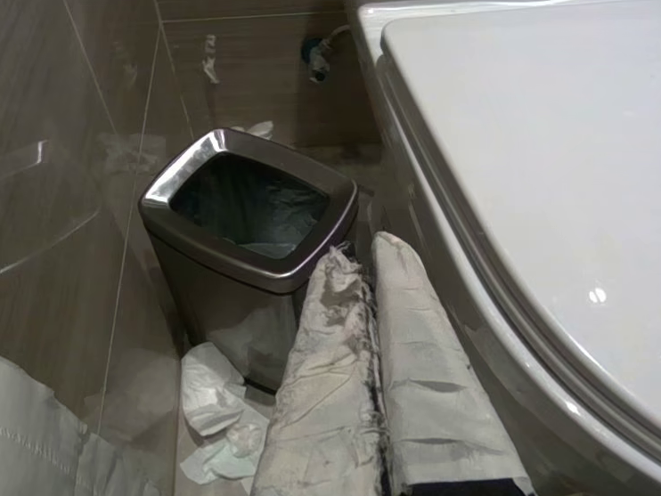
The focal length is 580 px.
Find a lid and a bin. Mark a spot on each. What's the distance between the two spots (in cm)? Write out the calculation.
Lid: pixel (642, 134), depth ~ 45.0 cm
Bin: pixel (247, 207), depth ~ 72.9 cm
Difference across the image ~ 34.1 cm
Depth difference = 72.9 - 45.0 = 27.9 cm
Distance = sqrt(difference across the image**2 + depth difference**2) = sqrt(34.1**2 + 27.9**2) = 44.1 cm
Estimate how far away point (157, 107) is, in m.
0.808
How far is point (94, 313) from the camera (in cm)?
48.9
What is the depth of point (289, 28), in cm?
89.7
